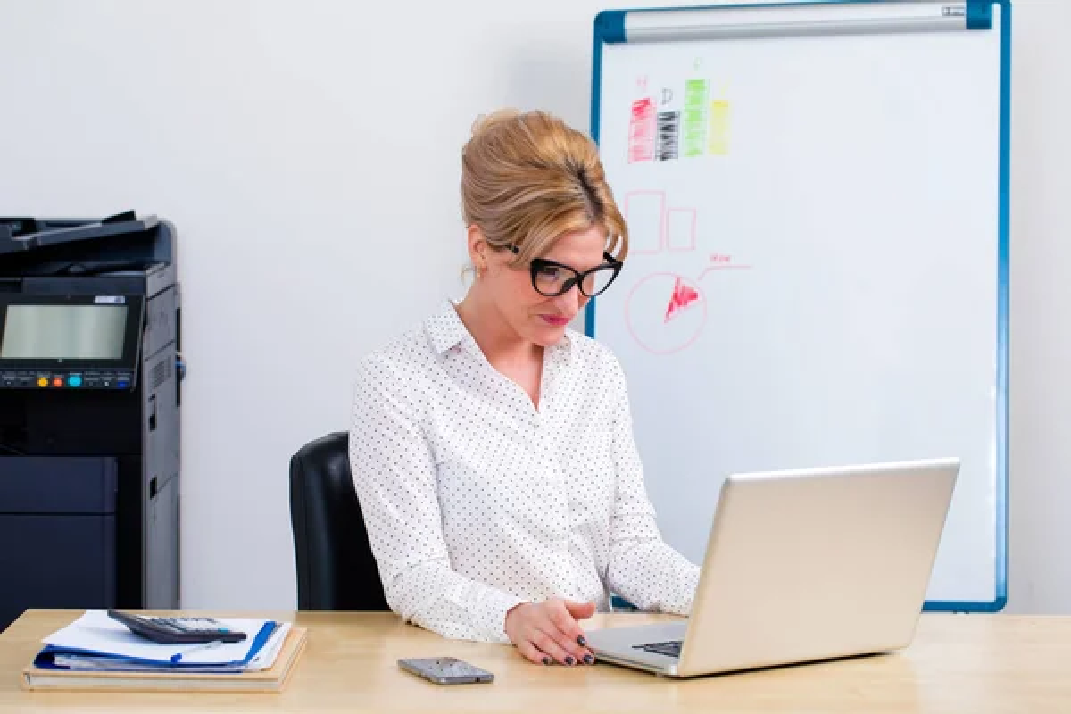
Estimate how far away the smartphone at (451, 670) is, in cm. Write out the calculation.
Edges: (403, 670), (487, 670)
Real size parallel to the image plane ≈ 8.9 cm
Size in the image = 487 - 403 = 84 px
Focal length ≈ 2570 px
Depth = focal length × real size / size in the image = 2570 × 8.9 / 84 = 272.3 cm
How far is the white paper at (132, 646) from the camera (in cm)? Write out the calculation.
Edges: (53, 633), (263, 645)
Real size parallel to the image plane ≈ 22.7 cm
Size in the image = √((263 - 53)² + (645 - 633)²) = 210 px
Depth = focal length × real size / size in the image = 2570 × 22.7 / 210 = 277.8 cm
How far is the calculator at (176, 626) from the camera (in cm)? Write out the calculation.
Edges: (118, 622), (246, 634)
Real size parallel to the image plane ≈ 14.0 cm
Size in the image = √((246 - 118)² + (634 - 622)²) = 129 px
Depth = focal length × real size / size in the image = 2570 × 14.0 / 129 = 278.9 cm
